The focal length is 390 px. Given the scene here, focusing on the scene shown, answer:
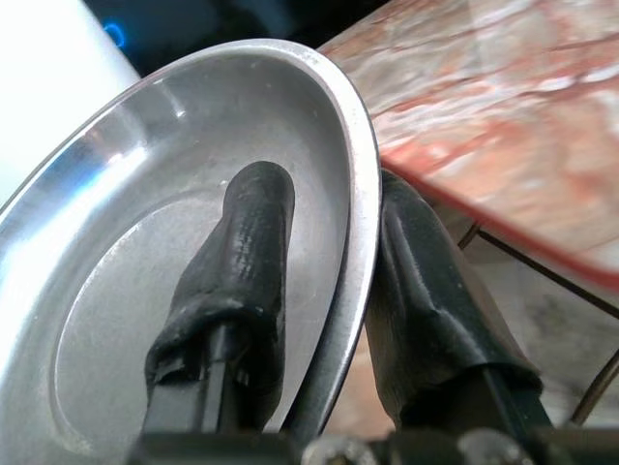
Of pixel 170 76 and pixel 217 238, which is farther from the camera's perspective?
pixel 170 76

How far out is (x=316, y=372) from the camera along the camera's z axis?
0.206 ft

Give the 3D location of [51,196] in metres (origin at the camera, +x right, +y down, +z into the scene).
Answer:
(-0.123, -0.014, 0.186)

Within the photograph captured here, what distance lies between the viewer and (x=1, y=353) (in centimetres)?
16.3

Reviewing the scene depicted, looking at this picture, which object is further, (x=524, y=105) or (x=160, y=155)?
(x=524, y=105)

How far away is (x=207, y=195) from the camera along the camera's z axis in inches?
6.46

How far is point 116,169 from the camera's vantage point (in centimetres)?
18.7

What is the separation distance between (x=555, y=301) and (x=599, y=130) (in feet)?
2.479

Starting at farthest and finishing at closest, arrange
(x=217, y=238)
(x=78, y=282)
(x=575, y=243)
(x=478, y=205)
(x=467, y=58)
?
(x=467, y=58) → (x=478, y=205) → (x=575, y=243) → (x=78, y=282) → (x=217, y=238)

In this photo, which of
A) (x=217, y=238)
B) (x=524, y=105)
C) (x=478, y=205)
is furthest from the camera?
(x=524, y=105)

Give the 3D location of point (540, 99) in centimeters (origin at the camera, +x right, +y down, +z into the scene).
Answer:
(19.1, -10.5, 32.2)

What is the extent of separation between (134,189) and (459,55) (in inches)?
16.09

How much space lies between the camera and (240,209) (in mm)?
71

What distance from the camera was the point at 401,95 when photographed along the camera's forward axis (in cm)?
44.6

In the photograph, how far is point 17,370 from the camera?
0.522 ft

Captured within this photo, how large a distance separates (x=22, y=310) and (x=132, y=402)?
0.086 m

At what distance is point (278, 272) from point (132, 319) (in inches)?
4.36

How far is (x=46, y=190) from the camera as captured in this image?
18.5 centimetres

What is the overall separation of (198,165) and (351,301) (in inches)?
5.00

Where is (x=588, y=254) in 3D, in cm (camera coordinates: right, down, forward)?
(14.8, 1.5, 20.7)

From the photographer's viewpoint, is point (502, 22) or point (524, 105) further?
point (502, 22)

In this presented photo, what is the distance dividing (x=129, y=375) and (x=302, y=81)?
11.3cm

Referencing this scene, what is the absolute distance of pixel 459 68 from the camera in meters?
0.425
